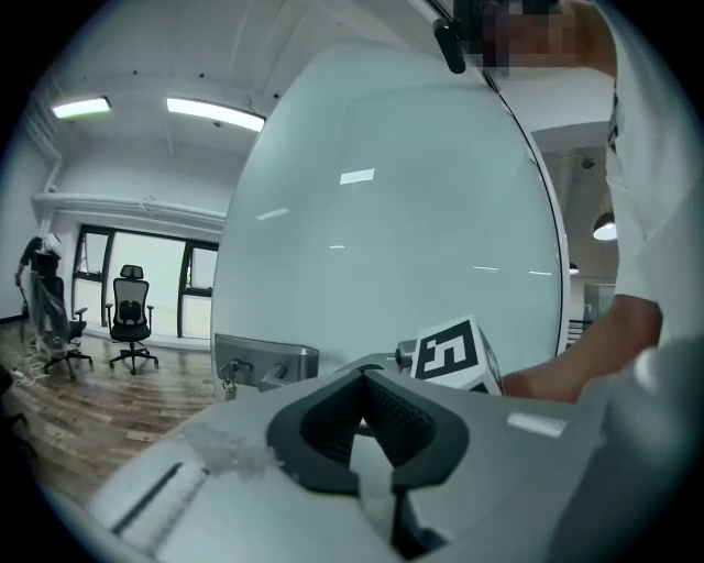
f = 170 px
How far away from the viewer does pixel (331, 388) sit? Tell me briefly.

Looks like 3.1 inches.

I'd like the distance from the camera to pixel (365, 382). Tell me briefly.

Looks like 3.5 inches.

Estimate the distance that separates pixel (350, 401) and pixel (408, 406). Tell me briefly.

Roughly 1.3 inches in a straight line.

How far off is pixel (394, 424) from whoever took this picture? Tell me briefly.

Somewhere near 2.7 inches.

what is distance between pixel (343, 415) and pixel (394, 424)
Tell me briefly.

~1.1 inches

